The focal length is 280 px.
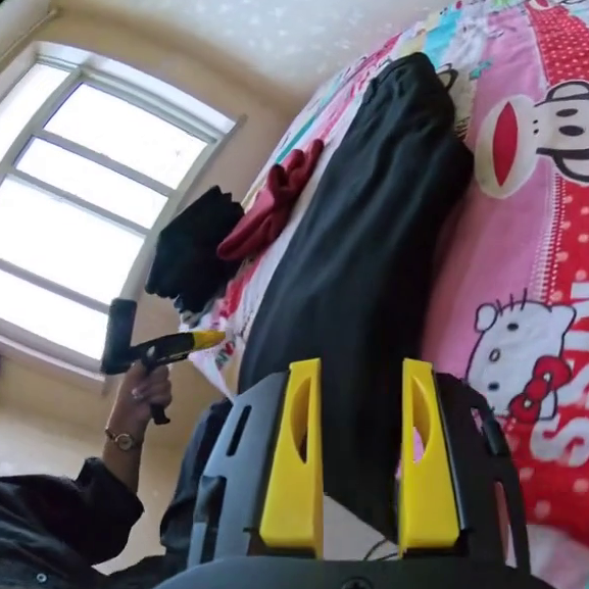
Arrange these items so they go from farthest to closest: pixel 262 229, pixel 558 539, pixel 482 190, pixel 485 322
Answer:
pixel 262 229 > pixel 482 190 > pixel 485 322 > pixel 558 539

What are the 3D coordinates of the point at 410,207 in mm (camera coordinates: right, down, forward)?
(89, -74, 218)

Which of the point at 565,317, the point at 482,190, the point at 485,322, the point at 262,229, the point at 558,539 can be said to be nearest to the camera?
the point at 558,539

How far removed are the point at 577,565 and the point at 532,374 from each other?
0.322 ft

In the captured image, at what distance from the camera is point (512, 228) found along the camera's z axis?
0.16 m

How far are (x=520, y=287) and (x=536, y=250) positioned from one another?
0.03 m

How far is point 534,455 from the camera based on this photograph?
82 mm

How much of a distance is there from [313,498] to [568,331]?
0.14m

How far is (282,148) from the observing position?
1.17 meters

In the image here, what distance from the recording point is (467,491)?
0.162 feet

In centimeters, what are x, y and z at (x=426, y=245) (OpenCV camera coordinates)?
(9.8, -4.1, 20.6)

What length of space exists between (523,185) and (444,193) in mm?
65

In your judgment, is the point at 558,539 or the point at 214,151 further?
the point at 214,151

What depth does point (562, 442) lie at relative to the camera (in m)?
0.07

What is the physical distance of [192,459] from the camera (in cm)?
45.4

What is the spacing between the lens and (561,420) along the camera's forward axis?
8.1 centimetres

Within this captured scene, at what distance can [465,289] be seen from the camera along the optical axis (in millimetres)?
170

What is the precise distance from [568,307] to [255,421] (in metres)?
0.16

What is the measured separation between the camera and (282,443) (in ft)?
0.24

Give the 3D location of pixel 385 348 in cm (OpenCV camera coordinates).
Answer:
(6.0, 3.4, 18.0)

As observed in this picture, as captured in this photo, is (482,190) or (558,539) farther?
(482,190)
